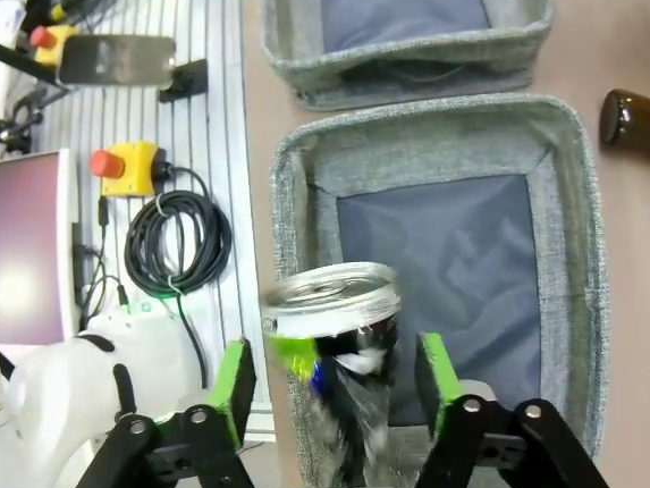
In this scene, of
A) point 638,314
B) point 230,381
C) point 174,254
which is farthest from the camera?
point 174,254

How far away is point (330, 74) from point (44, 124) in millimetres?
670

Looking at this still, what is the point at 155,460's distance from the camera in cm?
8.7

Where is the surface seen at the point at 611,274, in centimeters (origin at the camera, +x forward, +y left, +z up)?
(29.8, -25.1, -2.6)

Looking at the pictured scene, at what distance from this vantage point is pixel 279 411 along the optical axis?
1.209 feet

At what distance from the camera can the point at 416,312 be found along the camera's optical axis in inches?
13.18

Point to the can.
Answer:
(335, 330)

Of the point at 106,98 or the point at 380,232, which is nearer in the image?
the point at 380,232

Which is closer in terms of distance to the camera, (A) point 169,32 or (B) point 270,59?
(B) point 270,59

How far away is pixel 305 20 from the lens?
14.14 inches

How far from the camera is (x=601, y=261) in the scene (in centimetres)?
22.6

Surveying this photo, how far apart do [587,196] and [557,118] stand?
0.059 metres

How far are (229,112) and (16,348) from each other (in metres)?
0.527

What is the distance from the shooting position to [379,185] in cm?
34.0

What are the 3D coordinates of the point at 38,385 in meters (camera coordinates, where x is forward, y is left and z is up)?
(0.302, 0.268, -0.131)

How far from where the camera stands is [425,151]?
32.4cm

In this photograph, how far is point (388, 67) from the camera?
0.995 ft

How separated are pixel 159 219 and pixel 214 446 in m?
0.510
